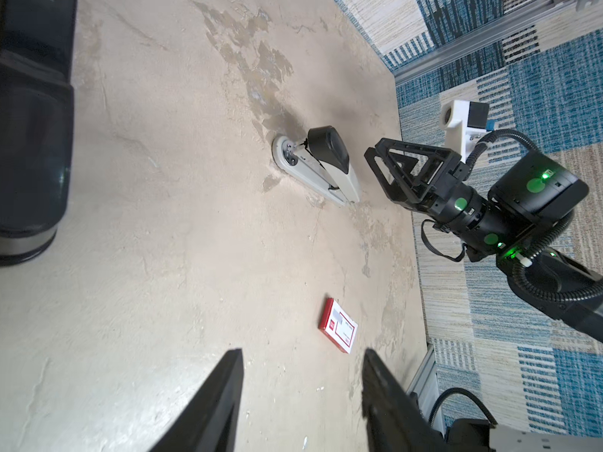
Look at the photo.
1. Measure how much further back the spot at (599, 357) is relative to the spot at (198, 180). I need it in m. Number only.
0.319
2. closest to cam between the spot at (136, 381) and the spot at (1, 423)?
spot at (1, 423)
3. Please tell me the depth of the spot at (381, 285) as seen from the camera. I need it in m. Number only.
0.481
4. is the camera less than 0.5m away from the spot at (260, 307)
Yes
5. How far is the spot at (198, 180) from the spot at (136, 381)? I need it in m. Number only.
0.136
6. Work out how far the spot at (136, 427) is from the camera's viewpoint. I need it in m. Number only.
0.160
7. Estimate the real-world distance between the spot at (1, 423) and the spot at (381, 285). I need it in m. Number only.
0.464
